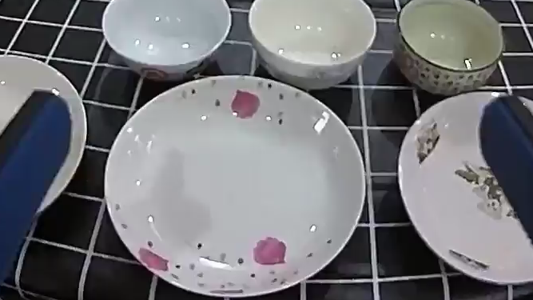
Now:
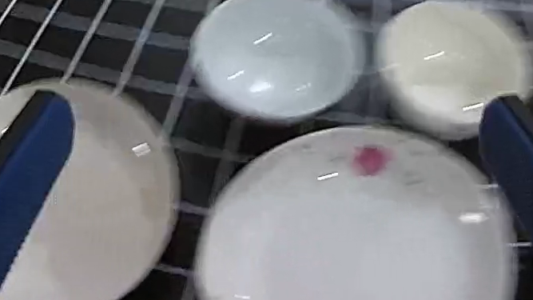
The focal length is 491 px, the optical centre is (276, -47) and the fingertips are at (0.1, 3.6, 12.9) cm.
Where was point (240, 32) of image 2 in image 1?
[137, 11]
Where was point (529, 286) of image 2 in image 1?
[391, 207]
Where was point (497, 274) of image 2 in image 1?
[359, 196]
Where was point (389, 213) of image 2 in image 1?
[261, 145]
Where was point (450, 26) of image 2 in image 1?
out of view
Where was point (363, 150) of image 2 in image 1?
[238, 95]
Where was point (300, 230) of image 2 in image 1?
[186, 160]
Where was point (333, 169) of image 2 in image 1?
[212, 110]
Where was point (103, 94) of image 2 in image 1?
[27, 64]
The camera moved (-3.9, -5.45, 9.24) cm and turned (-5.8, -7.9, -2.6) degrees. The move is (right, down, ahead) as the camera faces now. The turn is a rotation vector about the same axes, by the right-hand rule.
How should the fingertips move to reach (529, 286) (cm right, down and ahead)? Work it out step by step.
Match in image 1: (391, 207)
Lens distortion: too large to triangulate
Depth by eye ≈ 23.4 cm
Right of the camera ≈ 16.6 cm
Down from the camera ≈ 21.7 cm
From the fingertips = (right, down, depth) − fingertips = (16.6, 21.7, 23.4) − (0.1, 3.6, 12.9) = (16.5, 18.1, 10.5) cm
Between the fingers? no
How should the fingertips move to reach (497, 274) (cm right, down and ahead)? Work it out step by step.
Match in image 1: (359, 196)
Lens distortion: too large to triangulate
Depth by eye ≈ 22.1 cm
Right of the camera ≈ 13.0 cm
Down from the camera ≈ 18.8 cm
From the fingertips = (right, down, depth) − fingertips = (13.0, 18.8, 22.1) − (0.1, 3.6, 12.9) = (12.9, 15.2, 9.2) cm
Between the fingers? no
